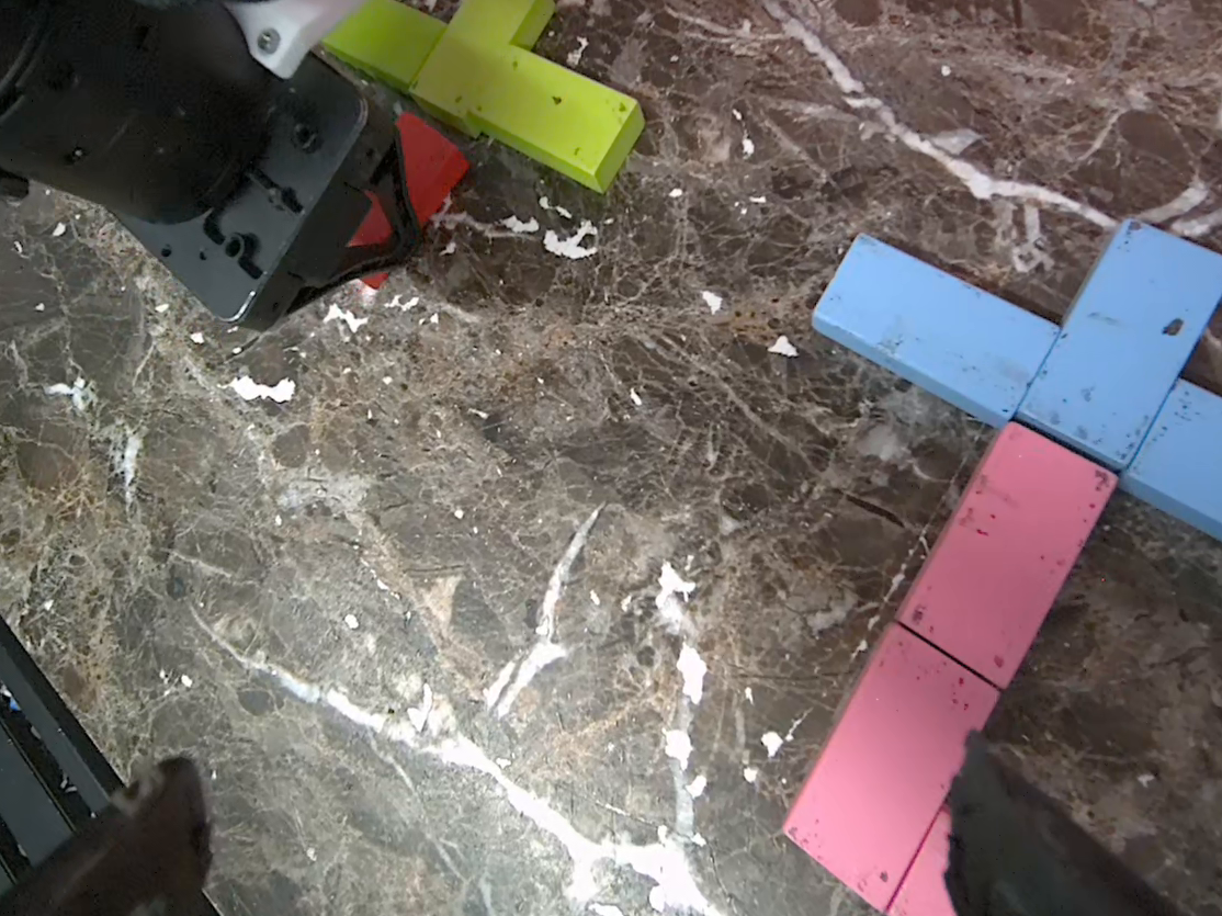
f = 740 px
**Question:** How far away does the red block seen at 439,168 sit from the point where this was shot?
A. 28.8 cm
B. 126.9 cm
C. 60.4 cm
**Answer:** A

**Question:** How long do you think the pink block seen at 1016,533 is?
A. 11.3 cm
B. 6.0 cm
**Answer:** B

